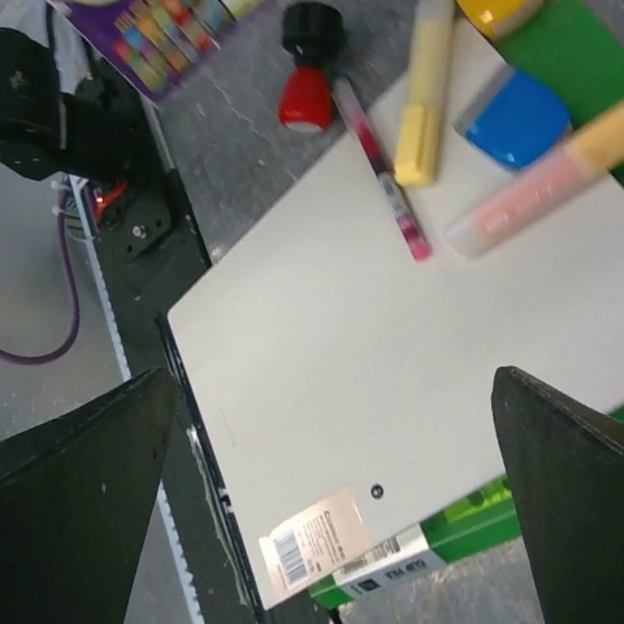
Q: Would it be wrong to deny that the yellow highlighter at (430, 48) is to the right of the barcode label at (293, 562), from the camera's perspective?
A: yes
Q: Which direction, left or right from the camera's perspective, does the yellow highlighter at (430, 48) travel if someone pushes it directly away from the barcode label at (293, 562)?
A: right
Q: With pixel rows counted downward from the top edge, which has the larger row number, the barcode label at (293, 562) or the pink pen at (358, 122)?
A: the barcode label
